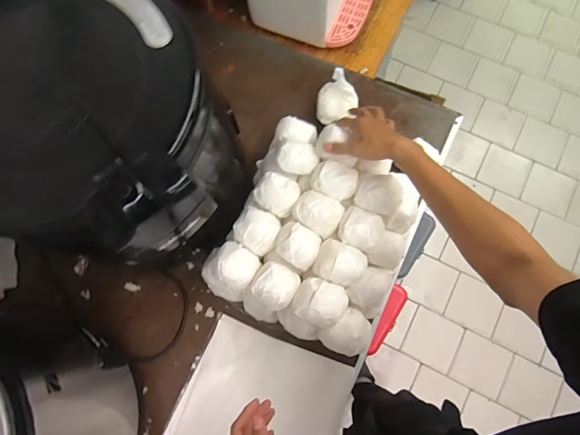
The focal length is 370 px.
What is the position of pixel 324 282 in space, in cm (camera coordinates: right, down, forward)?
(6.0, 11.1, 62.0)

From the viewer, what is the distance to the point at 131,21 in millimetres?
490

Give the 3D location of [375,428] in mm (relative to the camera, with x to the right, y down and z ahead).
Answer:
(135, 330, 559)

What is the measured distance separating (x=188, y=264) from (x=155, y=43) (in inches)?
16.89

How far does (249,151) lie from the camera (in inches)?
34.42

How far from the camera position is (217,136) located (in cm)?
62.9

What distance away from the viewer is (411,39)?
189.1 cm

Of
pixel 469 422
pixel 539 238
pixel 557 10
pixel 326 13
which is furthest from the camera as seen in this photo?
pixel 557 10

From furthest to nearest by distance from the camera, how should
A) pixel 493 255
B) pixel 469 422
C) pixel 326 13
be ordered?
pixel 469 422, pixel 326 13, pixel 493 255

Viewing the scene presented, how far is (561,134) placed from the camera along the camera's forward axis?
169.4cm

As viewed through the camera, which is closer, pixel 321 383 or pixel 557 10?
pixel 321 383

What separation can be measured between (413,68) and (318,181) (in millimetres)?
1486

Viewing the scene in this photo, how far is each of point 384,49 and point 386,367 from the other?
3.847 feet

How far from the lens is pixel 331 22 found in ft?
2.951

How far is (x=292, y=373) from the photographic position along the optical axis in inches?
27.60

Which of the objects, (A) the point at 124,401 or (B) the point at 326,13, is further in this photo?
(B) the point at 326,13

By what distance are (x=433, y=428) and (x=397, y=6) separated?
0.987 m

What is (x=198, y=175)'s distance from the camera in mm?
633

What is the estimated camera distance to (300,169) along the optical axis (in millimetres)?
686

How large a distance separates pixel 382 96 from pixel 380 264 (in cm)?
40.8

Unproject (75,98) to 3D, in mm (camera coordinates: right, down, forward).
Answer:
(-420, -232, 762)

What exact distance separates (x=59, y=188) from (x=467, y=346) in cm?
148.5

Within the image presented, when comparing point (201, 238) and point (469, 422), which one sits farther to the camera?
point (469, 422)
